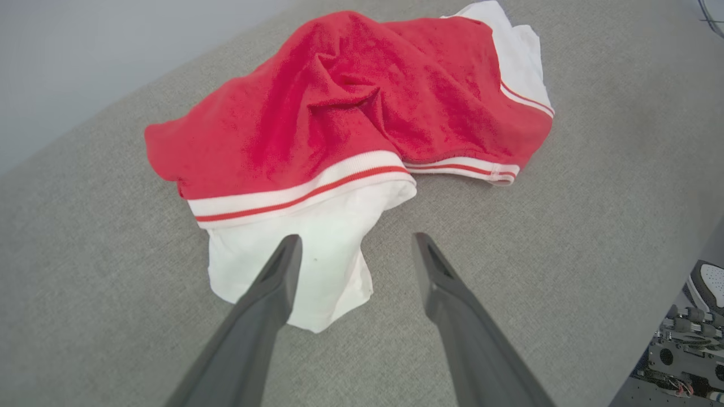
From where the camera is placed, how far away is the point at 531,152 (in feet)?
0.72

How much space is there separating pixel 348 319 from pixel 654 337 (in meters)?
0.26

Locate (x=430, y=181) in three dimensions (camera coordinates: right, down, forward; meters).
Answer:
(0.057, -0.011, 0.228)

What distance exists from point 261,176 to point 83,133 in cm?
23.2

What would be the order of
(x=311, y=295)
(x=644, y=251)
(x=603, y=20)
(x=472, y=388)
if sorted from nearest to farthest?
1. (x=472, y=388)
2. (x=311, y=295)
3. (x=644, y=251)
4. (x=603, y=20)

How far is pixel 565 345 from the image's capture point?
8.00 inches

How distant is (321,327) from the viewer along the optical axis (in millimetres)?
180

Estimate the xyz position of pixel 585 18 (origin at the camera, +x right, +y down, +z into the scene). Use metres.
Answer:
(0.280, -0.221, 0.327)

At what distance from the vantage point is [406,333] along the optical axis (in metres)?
0.19

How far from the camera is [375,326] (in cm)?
19.2

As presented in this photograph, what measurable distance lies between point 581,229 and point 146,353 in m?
0.34

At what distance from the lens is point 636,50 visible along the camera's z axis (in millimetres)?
316

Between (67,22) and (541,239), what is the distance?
21.97 inches

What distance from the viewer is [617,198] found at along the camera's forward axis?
244 millimetres

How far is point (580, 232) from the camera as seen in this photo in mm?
229

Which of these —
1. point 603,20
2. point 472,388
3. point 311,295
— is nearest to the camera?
point 472,388

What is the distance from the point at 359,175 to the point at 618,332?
0.820 ft

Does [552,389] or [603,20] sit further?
[603,20]

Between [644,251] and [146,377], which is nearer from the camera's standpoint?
[146,377]

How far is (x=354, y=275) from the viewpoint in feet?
0.63

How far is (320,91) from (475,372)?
14.5 cm

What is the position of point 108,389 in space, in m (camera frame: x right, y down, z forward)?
(-0.167, 0.129, 0.171)

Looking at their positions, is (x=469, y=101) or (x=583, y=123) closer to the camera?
(x=469, y=101)
